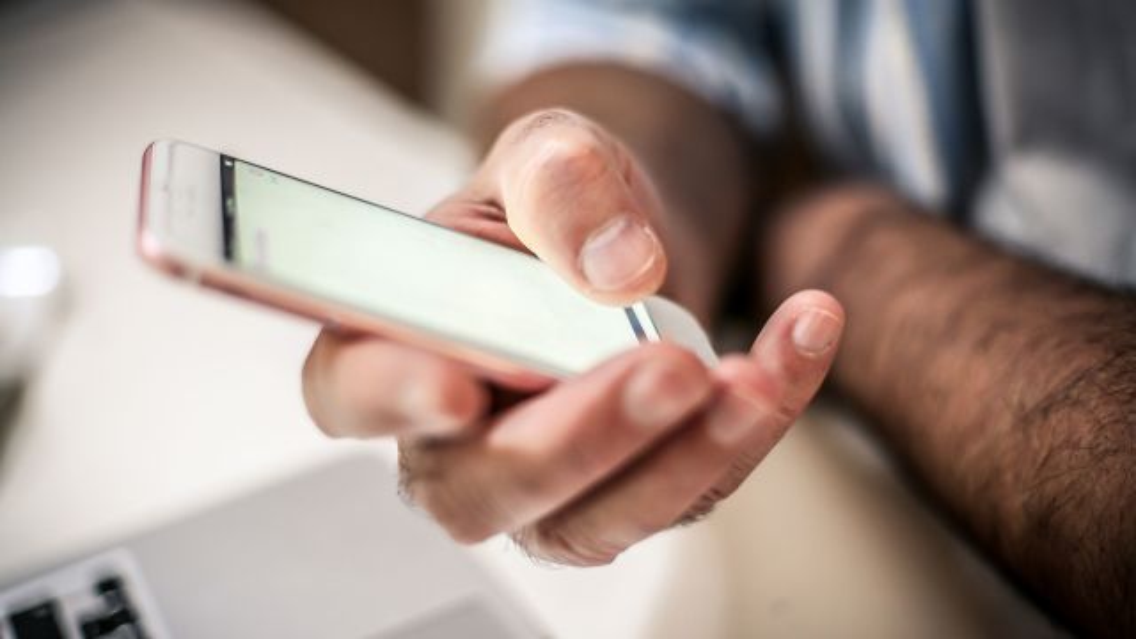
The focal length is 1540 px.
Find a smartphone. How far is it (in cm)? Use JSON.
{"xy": [382, 268], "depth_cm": 31.3}
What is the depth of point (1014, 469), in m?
0.37
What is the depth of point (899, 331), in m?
0.43
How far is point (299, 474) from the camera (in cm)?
41.7
